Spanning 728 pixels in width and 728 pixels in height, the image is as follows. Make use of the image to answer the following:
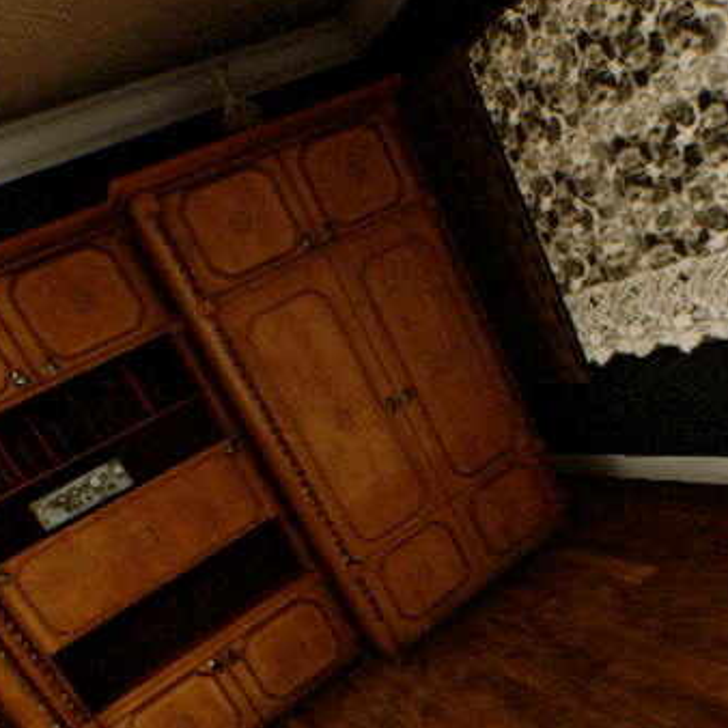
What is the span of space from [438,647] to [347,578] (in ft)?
2.00

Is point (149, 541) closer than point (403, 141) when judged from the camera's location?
Yes

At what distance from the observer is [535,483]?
3831 millimetres

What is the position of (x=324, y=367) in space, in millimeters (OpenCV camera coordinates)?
(-179, 42, 3407)

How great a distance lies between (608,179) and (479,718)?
2.69 meters

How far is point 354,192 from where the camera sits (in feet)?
11.7

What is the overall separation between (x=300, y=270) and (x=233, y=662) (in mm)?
1952

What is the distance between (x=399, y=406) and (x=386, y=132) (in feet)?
4.42

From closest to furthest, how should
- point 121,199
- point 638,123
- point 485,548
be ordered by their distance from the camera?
point 121,199 → point 638,123 → point 485,548

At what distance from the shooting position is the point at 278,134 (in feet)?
11.1

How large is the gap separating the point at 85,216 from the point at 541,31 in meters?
2.30

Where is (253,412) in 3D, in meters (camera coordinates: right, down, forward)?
(-0.50, 0.25, 3.27)

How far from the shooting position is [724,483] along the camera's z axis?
3.56m

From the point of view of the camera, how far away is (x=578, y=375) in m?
4.07

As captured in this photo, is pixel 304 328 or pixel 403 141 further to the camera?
pixel 403 141

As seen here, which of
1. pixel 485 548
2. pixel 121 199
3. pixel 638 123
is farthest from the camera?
pixel 485 548

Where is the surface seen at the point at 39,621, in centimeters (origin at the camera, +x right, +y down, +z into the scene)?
(-143, 116, 302)

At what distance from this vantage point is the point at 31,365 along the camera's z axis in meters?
3.16

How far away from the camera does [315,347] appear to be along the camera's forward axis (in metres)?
3.40

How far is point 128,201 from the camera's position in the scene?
3.16 m

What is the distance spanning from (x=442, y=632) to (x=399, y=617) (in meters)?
0.28

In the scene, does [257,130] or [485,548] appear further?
[485,548]

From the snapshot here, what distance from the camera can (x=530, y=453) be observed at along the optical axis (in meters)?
3.84
